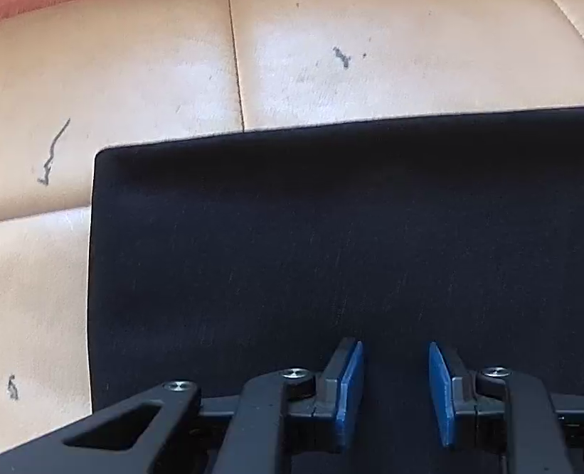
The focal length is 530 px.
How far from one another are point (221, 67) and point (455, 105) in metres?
0.111

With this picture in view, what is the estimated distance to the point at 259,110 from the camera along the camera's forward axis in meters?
0.229

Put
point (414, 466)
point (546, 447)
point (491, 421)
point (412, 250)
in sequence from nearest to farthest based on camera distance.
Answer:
point (546, 447), point (491, 421), point (414, 466), point (412, 250)

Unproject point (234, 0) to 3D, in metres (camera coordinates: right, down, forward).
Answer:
(-0.036, -0.129, 0.274)

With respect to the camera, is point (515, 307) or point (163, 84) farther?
point (163, 84)

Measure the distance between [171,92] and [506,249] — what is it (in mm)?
161

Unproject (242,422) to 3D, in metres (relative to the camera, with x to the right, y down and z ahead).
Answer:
(-0.009, 0.031, 0.086)

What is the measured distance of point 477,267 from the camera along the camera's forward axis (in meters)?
0.169

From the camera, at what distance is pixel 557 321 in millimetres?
162

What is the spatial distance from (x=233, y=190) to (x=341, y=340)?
0.064m

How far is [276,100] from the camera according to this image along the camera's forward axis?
0.759 ft

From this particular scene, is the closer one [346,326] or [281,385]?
[281,385]

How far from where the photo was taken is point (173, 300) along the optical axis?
16.7 cm

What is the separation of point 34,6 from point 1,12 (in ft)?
0.083

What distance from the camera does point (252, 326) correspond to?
16.4cm

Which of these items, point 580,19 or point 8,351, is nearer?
point 8,351

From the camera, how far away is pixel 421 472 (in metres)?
0.148

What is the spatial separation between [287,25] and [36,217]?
153 millimetres

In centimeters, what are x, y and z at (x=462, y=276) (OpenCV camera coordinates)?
(5.5, 1.3, 16.8)

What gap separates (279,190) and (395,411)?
0.082m

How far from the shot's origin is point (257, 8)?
268 millimetres

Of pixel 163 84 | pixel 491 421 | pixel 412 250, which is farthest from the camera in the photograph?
pixel 163 84

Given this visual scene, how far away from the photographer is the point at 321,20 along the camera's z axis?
0.261 meters
